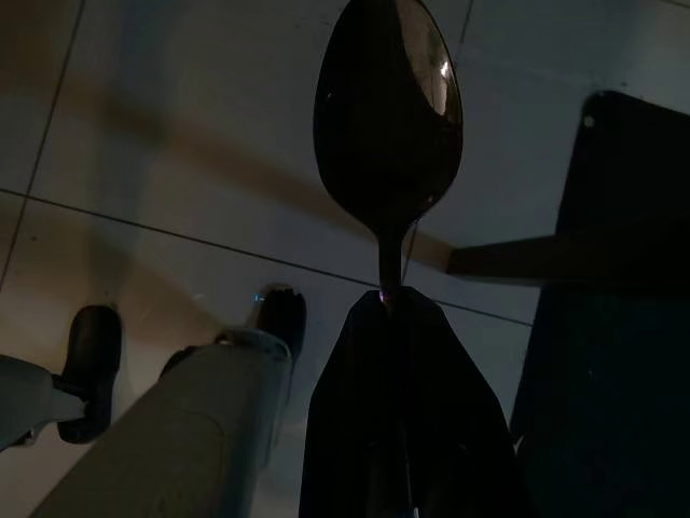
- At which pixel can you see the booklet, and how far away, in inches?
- I can't answer that: there isn't a booklet in the photo.
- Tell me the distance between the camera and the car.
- I can't find the car in this picture.
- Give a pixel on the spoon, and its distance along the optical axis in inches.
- (x=389, y=108), 4.2 inches
